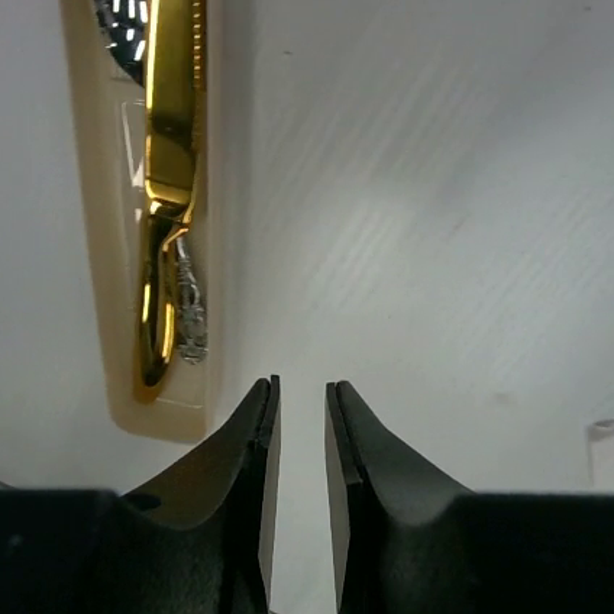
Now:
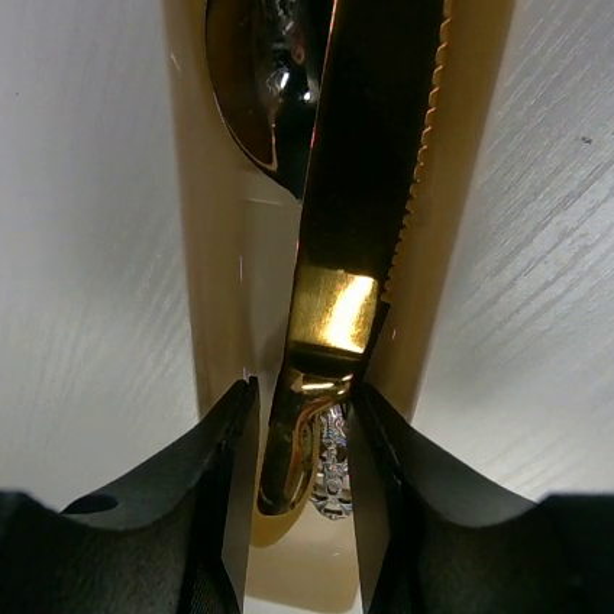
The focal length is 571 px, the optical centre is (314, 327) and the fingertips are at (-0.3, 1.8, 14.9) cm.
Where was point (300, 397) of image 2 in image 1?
[157, 222]
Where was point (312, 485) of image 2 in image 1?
[175, 333]
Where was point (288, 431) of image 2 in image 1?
[153, 263]
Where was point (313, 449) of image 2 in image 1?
[171, 281]
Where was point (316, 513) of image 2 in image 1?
[180, 361]
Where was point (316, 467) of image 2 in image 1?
[176, 310]
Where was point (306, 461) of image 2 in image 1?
[167, 293]
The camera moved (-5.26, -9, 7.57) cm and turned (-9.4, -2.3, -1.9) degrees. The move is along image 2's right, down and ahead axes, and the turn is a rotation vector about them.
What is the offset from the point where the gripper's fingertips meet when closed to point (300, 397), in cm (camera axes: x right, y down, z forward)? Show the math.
Same point in image 1: (157, 222)
Lens distortion: small
With the camera's turn undone = (157, 222) rotated by (9.4, 2.3, 1.9) degrees = (180, 118)
Disparity in y = 118 − 397 = -279 px
Pixels from centre = 118 − 327 = -209 px
Depth = (focal length × move down − pixels from centre × move ahead) / disparity = (571 × (-9) − (-209) × 7.57) / (-279) = (-5139 − (-1582.13)) / (-279) = -3556.87 / (-279) = 12.7 cm
Right of the camera = (x − centre x) × depth / focal length = (300 − 314) × 12.7 / 571 = -0.3 cm
Down from the camera = (y − centre y) × depth / focal length = (397 − 327) × 12.7 / 571 = 1.6 cm
From the fingertips = (right, down, depth) − fingertips = (-0.3, 1.6, 12.7) − (-0.3, 1.8, 14.9) = (0.0, -0.2, -2.2) cm
Between the fingers? maybe
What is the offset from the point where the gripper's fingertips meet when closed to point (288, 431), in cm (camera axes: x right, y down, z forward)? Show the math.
Same point in image 1: (153, 263)
Lens distortion: small
With the camera's turn undone = (153, 263) rotated by (9.4, 2.3, 1.9) degrees = (176, 162)
Disparity in y = 162 − 431 = -269 px
Pixels from centre = 162 − 327 = -165 px
Depth = (focal length × move down − pixels from centre × move ahead) / disparity = (571 × (-9) − (-165) × 7.57) / (-269) = (-5139 − (-1249.05)) / (-269) = -3889.95 / (-269) = 14.5 cm
Right of the camera = (x − centre x) × depth / focal length = (288 − 314) × 14.5 / 571 = -0.7 cm
Down from the camera = (y − centre y) × depth / focal length = (431 − 327) × 14.5 / 571 = 2.6 cm
From the fingertips = (right, down, depth) − fingertips = (-0.7, 2.6, 14.5) − (-0.3, 1.8, 14.9) = (-0.4, 0.8, -0.4) cm
Between the fingers? yes
